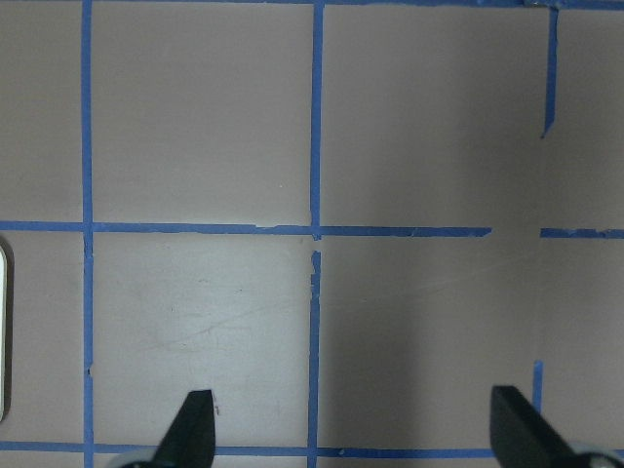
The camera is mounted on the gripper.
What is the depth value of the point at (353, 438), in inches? 19.2 inches
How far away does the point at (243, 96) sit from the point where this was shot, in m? 0.472 metres
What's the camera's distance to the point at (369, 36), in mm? 470 millimetres
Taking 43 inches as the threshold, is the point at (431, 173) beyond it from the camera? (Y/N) N
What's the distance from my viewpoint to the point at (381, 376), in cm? 48.6 centimetres
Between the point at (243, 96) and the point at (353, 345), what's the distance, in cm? 28.8 centimetres
